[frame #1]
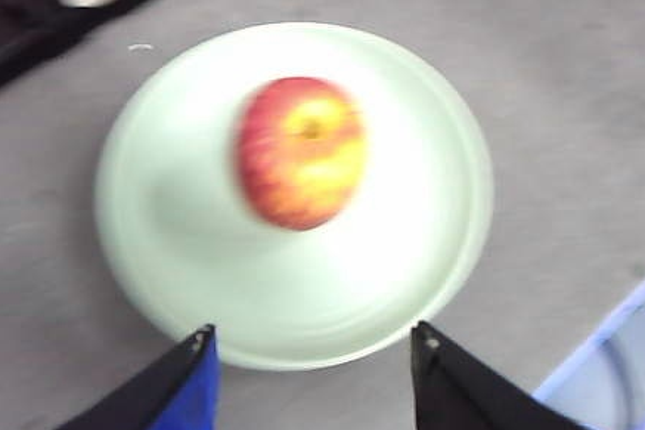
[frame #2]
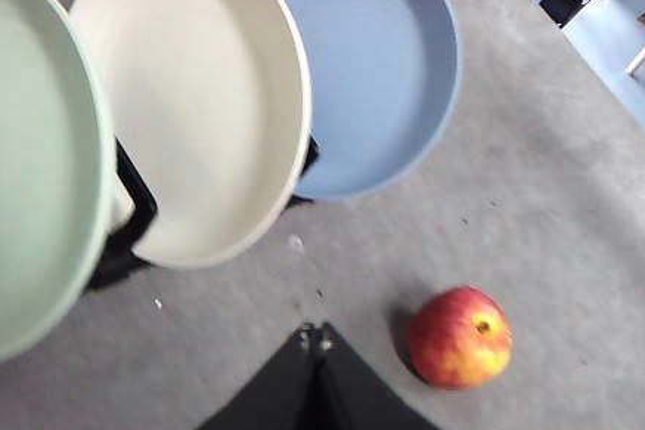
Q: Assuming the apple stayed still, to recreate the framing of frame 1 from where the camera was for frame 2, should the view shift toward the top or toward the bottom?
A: toward the bottom
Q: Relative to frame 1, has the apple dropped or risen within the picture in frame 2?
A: dropped
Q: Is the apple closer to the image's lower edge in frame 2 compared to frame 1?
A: yes
